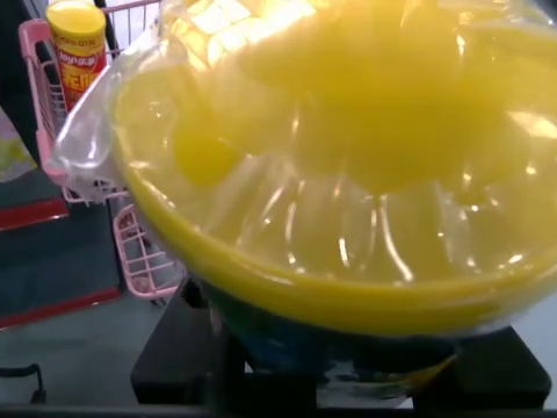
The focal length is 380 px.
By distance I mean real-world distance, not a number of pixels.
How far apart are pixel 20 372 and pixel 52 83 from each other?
782 millimetres

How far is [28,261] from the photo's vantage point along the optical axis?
1.027 m

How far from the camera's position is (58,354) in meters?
1.042

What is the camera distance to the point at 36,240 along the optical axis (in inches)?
41.40

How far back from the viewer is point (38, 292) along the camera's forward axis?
100.0 centimetres

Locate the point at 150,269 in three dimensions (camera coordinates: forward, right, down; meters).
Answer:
(1.053, -0.351, 0.168)

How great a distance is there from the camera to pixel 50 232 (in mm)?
1064

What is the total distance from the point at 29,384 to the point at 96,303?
0.793ft

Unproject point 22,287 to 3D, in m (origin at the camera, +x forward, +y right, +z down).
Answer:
(1.000, -0.663, 0.204)

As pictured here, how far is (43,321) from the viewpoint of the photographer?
3.510ft

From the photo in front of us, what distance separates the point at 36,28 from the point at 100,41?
0.578 ft

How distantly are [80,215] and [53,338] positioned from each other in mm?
344

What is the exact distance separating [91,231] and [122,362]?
1.224 feet

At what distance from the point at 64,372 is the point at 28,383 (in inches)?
3.15

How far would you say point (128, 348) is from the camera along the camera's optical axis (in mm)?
1072

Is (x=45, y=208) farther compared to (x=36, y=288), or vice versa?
(x=36, y=288)

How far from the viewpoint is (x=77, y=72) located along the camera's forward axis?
21.32 inches

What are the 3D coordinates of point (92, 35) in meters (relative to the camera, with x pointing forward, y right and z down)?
(0.504, -0.244, -0.228)

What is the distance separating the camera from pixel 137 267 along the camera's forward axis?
1.062m
